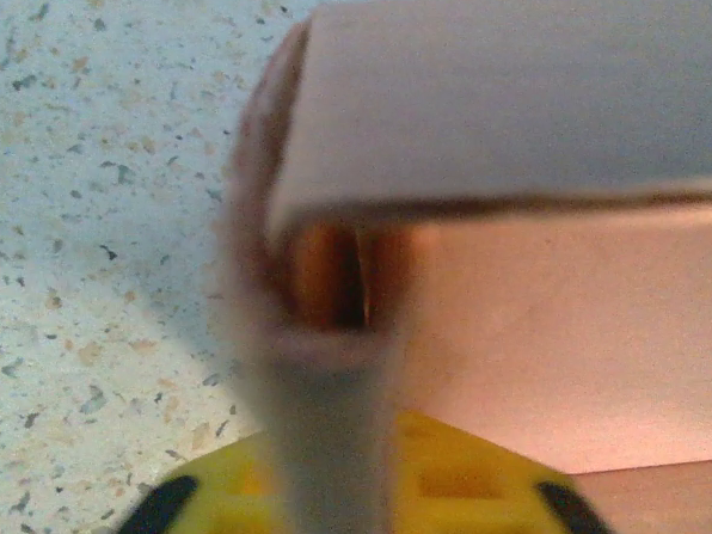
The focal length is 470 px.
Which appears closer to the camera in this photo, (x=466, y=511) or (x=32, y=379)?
(x=466, y=511)

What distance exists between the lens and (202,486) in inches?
2.43

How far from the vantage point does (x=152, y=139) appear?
0.091 m

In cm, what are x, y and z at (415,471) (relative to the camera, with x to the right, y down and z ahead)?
(0.9, 3.0, 6.7)

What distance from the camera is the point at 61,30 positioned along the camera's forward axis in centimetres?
8.6

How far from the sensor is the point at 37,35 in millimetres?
84

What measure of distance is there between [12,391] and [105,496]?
1.01 inches

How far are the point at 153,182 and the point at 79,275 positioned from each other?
2.2cm

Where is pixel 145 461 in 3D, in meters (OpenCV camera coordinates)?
(-0.041, 0.037, 0.089)

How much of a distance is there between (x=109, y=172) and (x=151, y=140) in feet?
0.033

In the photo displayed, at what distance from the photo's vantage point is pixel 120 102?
3.51 inches

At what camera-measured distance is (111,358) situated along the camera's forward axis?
0.088m

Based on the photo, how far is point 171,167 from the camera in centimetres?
9.3

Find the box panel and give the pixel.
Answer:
(551,333)

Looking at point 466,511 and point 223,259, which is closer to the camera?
point 466,511

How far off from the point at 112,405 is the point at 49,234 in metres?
0.034

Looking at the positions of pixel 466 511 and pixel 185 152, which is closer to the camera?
pixel 466 511

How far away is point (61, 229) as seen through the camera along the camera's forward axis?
8.5 cm
